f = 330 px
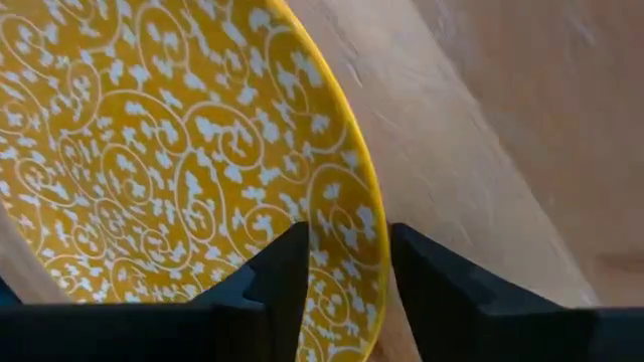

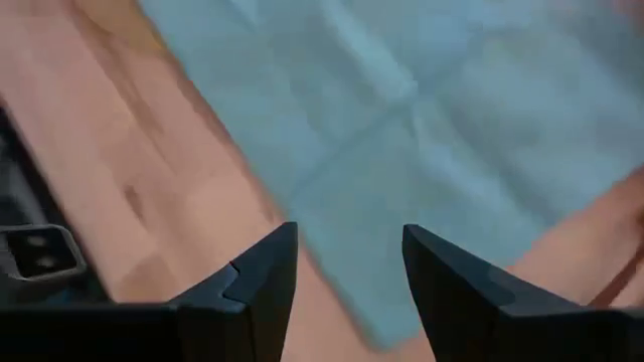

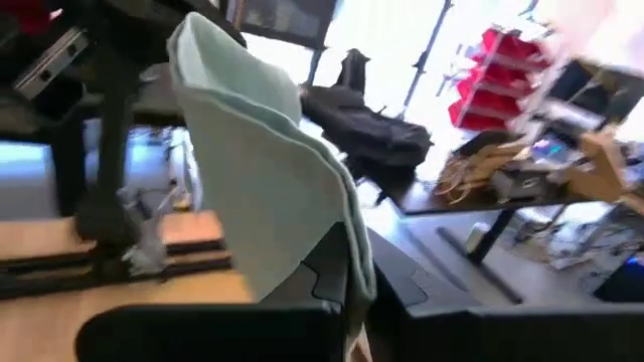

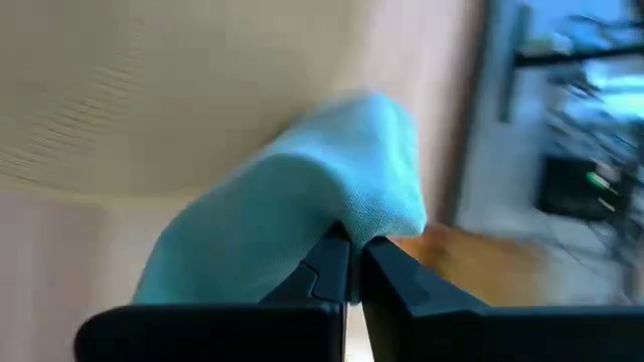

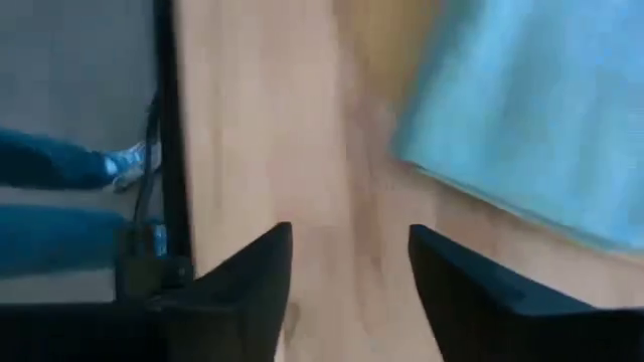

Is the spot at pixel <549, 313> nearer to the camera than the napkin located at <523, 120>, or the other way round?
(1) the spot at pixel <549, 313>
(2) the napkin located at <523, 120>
(1) the spot at pixel <549, 313>

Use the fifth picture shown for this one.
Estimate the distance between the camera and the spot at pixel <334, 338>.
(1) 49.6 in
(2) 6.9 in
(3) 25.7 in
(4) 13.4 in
(2) 6.9 in

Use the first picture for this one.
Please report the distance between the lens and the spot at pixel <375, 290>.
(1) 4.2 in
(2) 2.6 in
(1) 4.2 in

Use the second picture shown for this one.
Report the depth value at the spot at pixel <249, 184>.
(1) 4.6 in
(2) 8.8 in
(2) 8.8 in

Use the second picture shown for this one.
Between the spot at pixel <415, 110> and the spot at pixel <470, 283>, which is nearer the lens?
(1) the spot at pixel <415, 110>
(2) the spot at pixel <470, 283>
(2) the spot at pixel <470, 283>

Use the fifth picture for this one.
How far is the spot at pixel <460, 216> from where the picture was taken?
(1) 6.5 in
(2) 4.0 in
(1) 6.5 in

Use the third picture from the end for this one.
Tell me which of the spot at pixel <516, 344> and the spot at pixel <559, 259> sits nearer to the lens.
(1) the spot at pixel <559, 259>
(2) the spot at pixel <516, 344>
(2) the spot at pixel <516, 344>

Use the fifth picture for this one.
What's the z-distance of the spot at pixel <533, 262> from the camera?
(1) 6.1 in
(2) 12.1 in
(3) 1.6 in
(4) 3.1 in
(1) 6.1 in

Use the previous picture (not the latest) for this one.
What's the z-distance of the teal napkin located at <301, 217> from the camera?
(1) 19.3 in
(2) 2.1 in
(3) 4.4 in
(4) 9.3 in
(3) 4.4 in

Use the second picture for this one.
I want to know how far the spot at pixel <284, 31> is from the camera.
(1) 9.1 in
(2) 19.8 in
(1) 9.1 in

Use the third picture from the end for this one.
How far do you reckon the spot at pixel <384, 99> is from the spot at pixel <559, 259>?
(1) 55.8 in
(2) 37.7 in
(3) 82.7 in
(3) 82.7 in

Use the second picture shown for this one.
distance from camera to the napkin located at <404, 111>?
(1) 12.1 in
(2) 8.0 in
(2) 8.0 in

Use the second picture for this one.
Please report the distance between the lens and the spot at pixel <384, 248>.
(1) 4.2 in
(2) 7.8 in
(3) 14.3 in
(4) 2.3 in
(2) 7.8 in

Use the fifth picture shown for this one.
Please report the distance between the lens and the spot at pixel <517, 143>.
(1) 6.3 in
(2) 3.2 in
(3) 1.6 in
(1) 6.3 in

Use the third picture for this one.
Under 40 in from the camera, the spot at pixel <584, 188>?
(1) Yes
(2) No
(2) No

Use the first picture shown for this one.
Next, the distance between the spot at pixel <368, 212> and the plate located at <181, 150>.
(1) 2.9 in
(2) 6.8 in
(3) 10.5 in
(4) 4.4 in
(1) 2.9 in

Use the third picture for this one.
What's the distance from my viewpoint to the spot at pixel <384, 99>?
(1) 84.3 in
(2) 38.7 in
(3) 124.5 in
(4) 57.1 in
(3) 124.5 in

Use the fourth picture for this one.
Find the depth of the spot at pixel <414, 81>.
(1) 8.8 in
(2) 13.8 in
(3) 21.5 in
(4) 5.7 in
(2) 13.8 in

